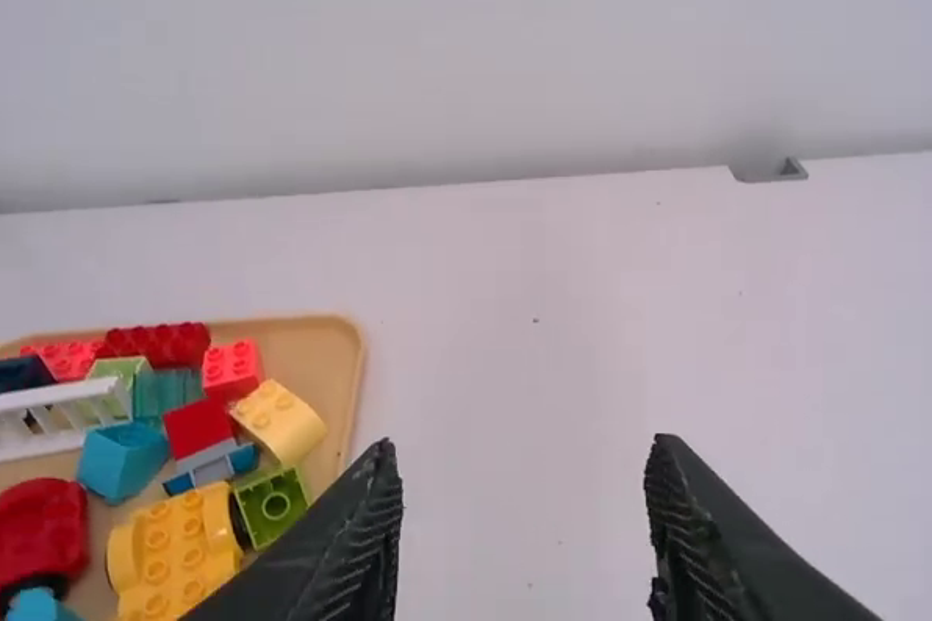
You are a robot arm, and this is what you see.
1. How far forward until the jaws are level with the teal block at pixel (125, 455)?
17.8 centimeters
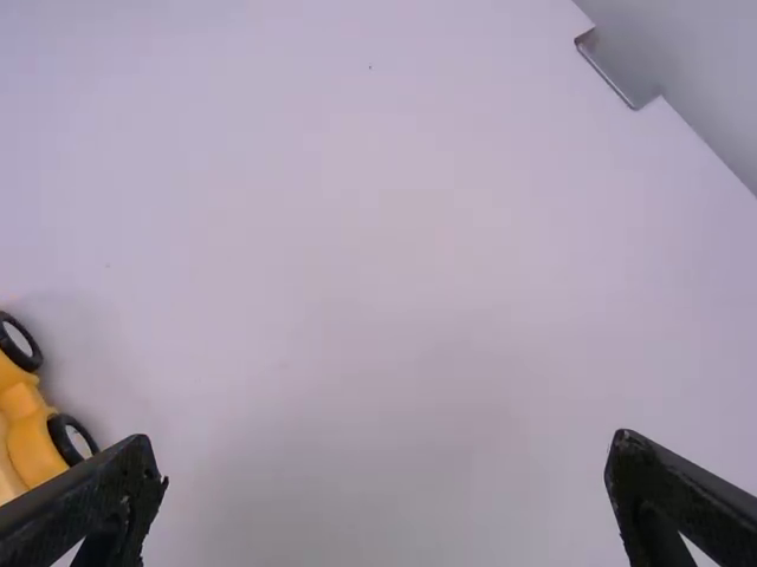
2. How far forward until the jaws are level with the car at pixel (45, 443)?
4.6 centimeters
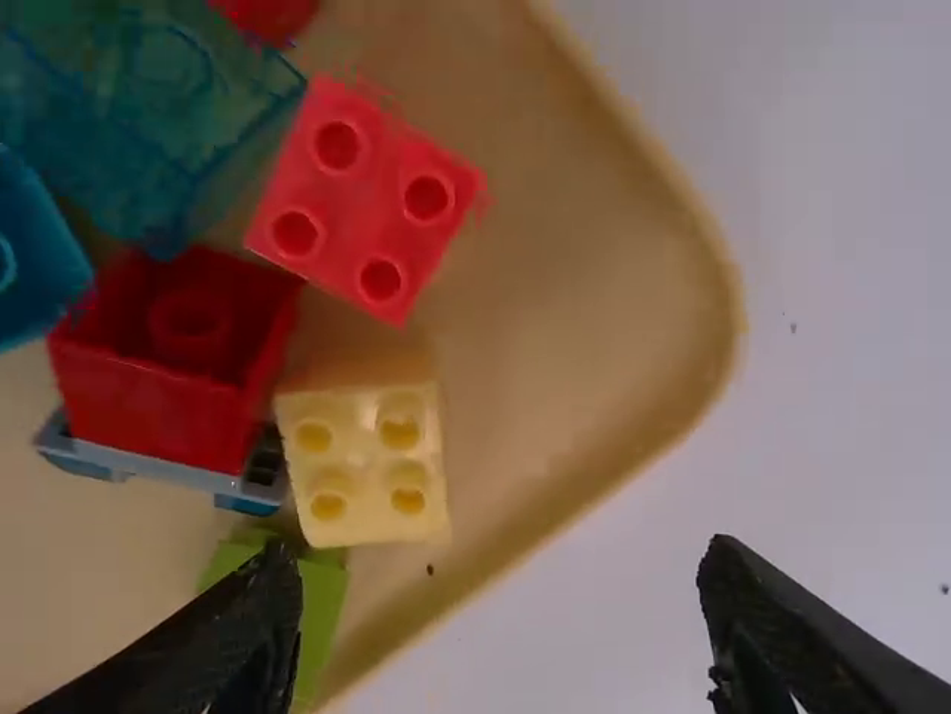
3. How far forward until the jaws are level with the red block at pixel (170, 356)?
2.2 centimeters
